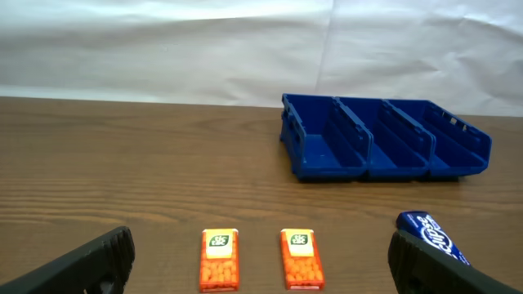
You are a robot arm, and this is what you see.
- If I want the fingers aimed exactly at the orange box located at 302,264, how do I shift them without going forward? Reply in plain English.
- Needs 38 millimetres right and 142 millimetres down to point at the orange box located at 302,264.
- how far do the fingers have to go forward to get to the orange box located at 302,264
Tell me briefly.
- The orange box located at 302,264: 112 millimetres.
- distance gripper fingertips→the blue tray located at 364,138? Tell me briefly.
- Roughly 318 millimetres.
- Which way is the blue packet from the fingertips, left or right, and how far? Tell me briefly.
- Estimate: 175 millimetres right.
- How far is the blue packet in front of your fingers, counting only the gripper's forward direction? Tell me briefly.
- About 177 millimetres, forward only.
